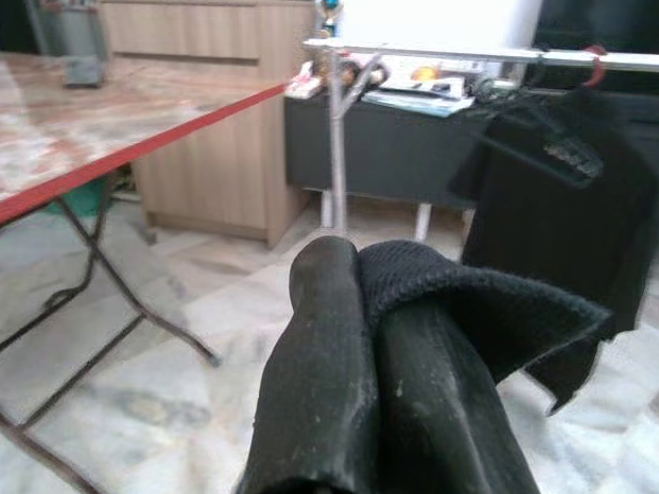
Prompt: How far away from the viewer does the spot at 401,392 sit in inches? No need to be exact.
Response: 3 inches

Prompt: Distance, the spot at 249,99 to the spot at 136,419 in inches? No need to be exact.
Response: 30 inches

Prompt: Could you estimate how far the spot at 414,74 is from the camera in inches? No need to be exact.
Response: 63 inches

